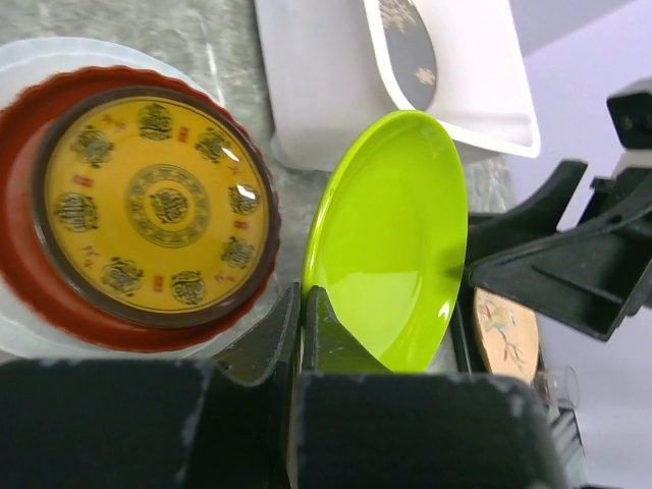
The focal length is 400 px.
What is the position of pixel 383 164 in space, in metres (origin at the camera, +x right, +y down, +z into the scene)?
(0.029, -0.041, 0.196)

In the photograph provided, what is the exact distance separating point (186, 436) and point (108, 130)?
250mm

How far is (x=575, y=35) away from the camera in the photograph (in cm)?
74.4

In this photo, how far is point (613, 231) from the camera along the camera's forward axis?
21.5 centimetres

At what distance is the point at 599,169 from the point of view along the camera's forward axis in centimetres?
72.5

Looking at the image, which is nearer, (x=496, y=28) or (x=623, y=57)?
(x=496, y=28)

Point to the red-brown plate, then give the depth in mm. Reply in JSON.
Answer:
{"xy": [22, 250], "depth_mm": 199}

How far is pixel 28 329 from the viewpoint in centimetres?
20.0

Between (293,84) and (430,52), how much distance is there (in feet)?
0.756

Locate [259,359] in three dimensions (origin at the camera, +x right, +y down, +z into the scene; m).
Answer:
(-0.013, 0.022, 0.080)

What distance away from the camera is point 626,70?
0.692 meters

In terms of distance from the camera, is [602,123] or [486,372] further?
[602,123]

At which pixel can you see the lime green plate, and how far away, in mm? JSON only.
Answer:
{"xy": [392, 239], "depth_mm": 219}

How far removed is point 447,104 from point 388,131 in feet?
1.198

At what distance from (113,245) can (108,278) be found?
20 mm

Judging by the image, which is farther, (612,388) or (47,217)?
(612,388)

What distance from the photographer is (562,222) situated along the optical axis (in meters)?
0.280

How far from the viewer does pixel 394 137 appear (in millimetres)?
190

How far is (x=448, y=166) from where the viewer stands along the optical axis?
223 millimetres
